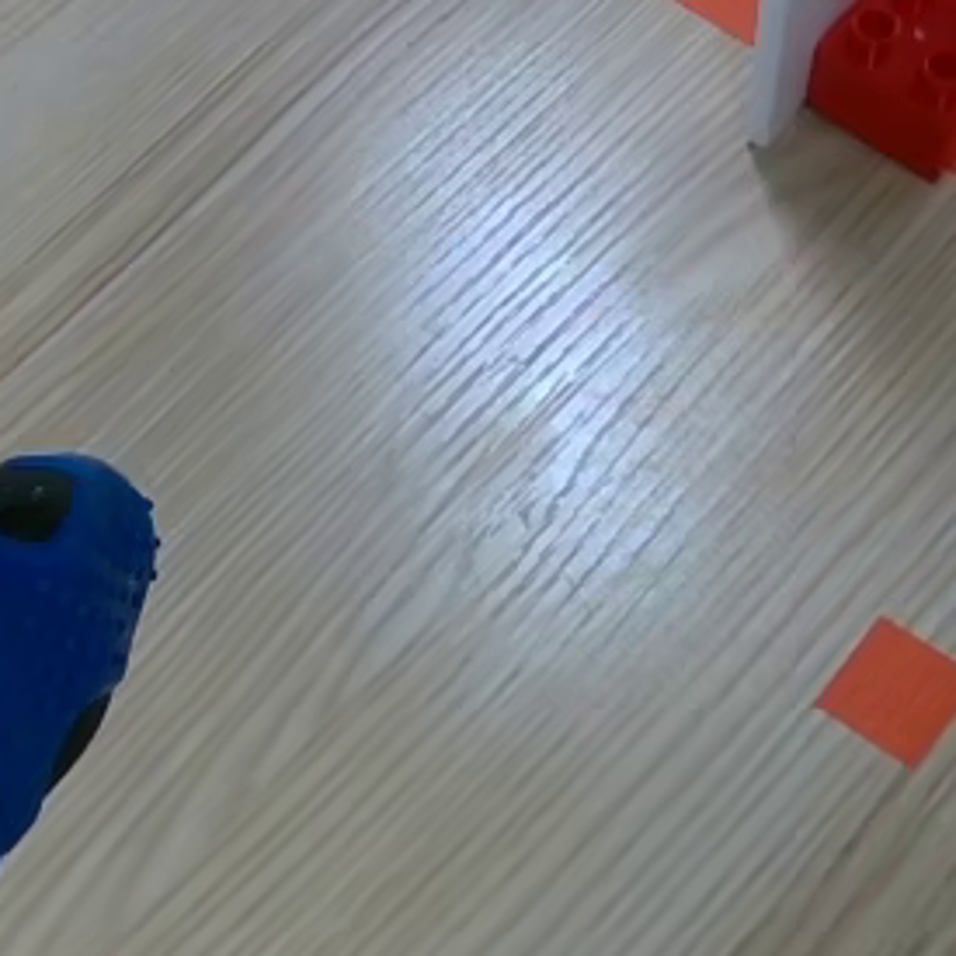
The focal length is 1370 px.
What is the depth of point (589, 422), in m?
0.251
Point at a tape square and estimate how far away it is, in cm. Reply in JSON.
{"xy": [895, 686], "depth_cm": 22.7}
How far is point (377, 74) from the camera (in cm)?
28.7
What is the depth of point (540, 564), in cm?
24.2
